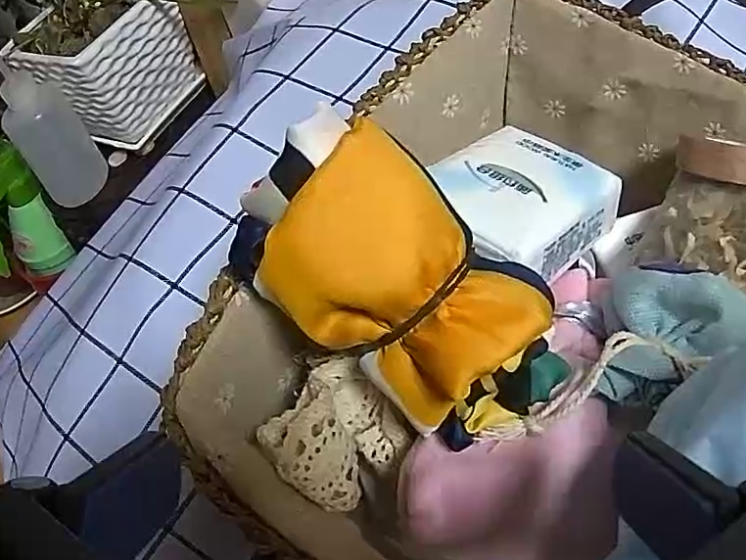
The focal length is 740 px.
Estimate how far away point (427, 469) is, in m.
0.19
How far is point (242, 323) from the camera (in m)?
0.20
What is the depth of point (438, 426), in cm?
18.9
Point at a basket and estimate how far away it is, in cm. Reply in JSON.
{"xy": [531, 55], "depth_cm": 28.9}
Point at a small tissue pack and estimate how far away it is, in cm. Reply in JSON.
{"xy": [536, 205], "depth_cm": 22.5}
